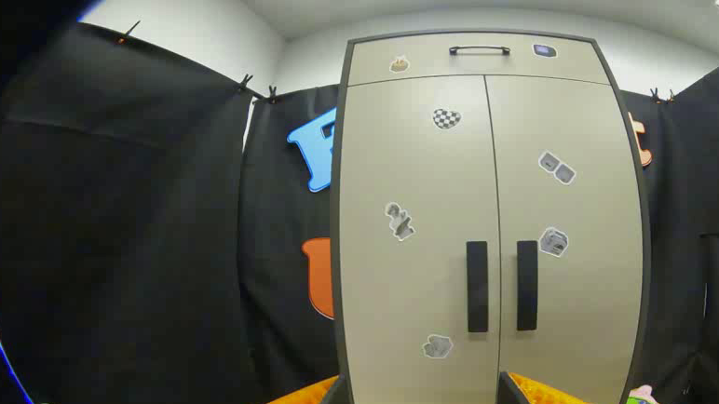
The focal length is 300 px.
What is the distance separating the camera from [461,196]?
1.529ft

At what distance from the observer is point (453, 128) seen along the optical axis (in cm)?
49.4

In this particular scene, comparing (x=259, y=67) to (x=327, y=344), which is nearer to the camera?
(x=327, y=344)

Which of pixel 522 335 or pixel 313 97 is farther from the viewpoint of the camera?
pixel 313 97

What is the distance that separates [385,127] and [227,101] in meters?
0.792

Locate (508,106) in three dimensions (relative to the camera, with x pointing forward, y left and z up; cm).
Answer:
(47.6, -25.9, 21.2)

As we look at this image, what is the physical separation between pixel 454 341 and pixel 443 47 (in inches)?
25.86

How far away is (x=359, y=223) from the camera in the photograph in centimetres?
50.1

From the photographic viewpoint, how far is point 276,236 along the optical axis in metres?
1.044

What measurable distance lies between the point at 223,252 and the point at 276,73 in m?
1.365

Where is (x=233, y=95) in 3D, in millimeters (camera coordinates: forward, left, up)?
(1032, 512, 483)

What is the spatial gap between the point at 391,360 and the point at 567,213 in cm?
42.8

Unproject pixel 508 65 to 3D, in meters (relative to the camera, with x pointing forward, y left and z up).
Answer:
(0.494, -0.272, 0.331)

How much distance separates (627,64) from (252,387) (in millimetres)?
2471

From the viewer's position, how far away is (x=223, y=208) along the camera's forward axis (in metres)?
0.973

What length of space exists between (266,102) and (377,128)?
856mm

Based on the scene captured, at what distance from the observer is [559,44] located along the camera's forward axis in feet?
1.574

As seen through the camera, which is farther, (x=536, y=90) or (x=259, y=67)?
(x=259, y=67)

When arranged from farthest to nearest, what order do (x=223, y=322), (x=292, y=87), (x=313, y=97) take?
(x=292, y=87)
(x=313, y=97)
(x=223, y=322)

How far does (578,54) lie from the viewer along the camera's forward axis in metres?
0.458

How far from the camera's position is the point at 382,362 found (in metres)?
0.455

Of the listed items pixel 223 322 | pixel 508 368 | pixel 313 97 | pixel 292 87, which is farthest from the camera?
pixel 292 87

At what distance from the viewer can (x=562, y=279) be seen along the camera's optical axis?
0.392m
